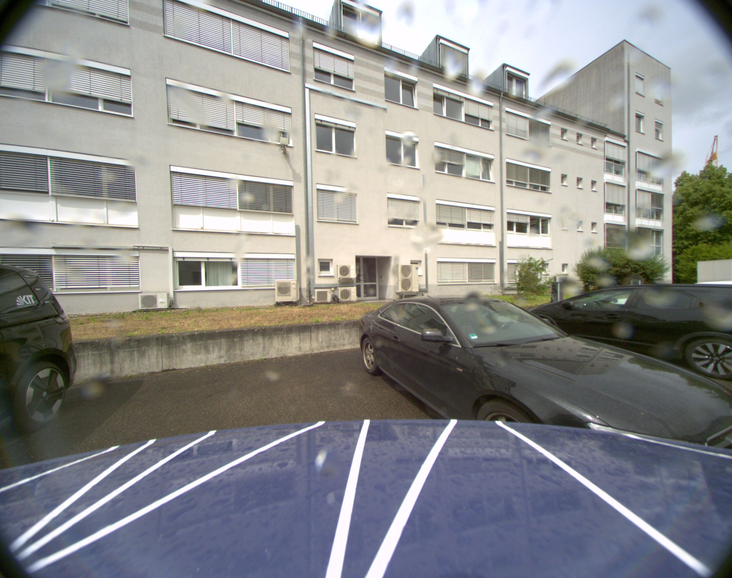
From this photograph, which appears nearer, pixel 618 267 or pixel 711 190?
pixel 618 267

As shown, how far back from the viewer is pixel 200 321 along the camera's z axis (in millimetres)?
7390

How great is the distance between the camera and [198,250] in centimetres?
949

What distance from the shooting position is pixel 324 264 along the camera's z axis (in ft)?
37.4

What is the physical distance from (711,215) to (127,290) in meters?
47.4

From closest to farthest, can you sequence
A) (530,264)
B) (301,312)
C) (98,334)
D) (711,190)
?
(98,334)
(301,312)
(530,264)
(711,190)

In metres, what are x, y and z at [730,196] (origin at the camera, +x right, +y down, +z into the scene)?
(35.48, -9.34, 25.12)

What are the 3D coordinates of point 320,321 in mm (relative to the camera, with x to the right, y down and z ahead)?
(-1249, 796, 6920)

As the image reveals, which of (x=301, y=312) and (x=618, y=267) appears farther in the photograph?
(x=618, y=267)

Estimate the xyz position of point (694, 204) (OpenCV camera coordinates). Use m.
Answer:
(35.03, -9.31, 27.49)

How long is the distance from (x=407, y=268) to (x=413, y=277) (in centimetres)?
55

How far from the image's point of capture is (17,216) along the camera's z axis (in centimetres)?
782

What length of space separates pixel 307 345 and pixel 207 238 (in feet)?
22.6

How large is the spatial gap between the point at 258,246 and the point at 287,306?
8.72 ft

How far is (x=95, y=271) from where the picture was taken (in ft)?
27.8

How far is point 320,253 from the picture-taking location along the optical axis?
11.2m

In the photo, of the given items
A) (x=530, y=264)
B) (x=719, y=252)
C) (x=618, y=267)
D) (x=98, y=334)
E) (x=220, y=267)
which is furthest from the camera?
(x=719, y=252)

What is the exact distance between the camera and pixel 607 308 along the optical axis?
629 centimetres

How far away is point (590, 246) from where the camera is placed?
1861cm

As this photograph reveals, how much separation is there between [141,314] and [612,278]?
19916mm

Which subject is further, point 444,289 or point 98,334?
point 444,289

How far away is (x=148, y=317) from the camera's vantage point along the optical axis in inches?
328

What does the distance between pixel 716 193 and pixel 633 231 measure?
15992 millimetres
